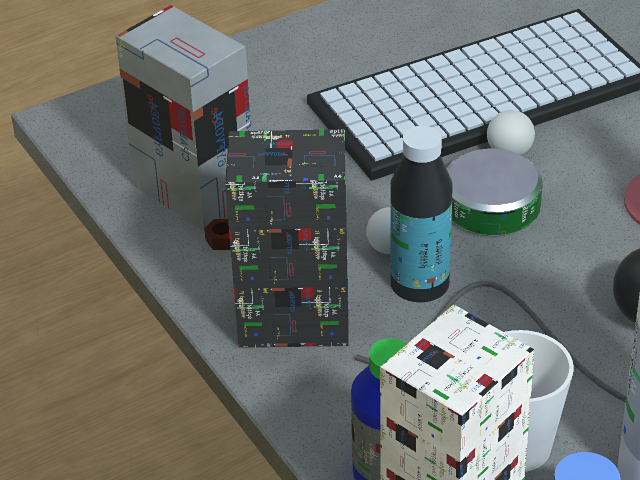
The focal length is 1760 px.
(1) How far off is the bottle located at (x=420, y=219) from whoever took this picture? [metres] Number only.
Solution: 1.39
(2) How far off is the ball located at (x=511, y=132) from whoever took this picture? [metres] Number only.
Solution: 1.56
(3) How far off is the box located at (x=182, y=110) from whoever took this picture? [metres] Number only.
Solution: 1.45
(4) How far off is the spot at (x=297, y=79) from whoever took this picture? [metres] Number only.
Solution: 1.69
